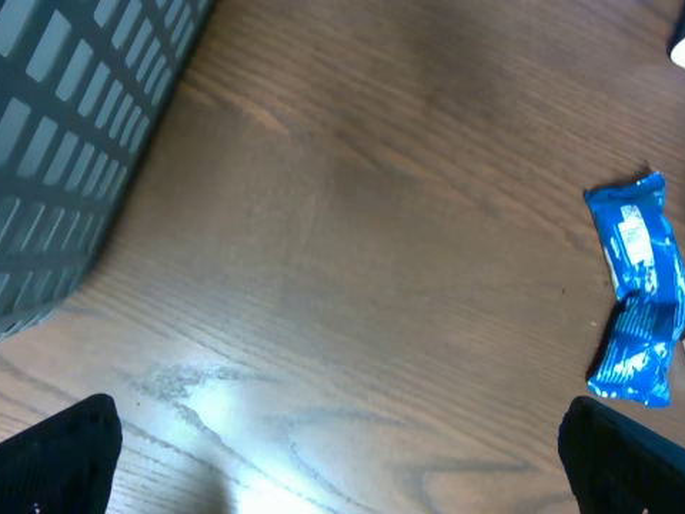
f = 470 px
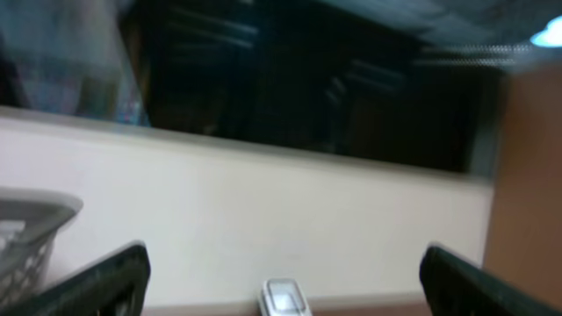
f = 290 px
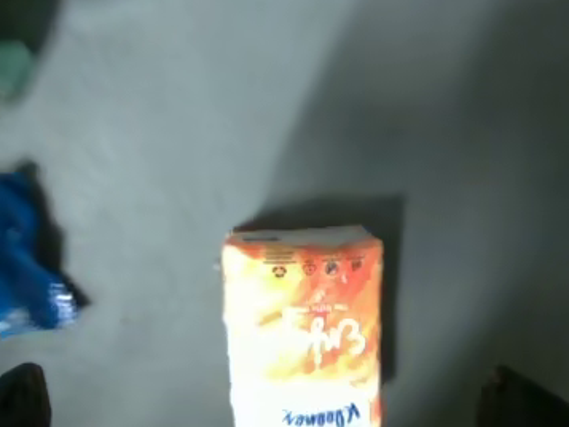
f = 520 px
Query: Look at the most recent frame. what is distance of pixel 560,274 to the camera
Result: 20.4 cm
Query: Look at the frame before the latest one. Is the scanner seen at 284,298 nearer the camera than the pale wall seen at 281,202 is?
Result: yep
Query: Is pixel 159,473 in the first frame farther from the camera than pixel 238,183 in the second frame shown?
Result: nope
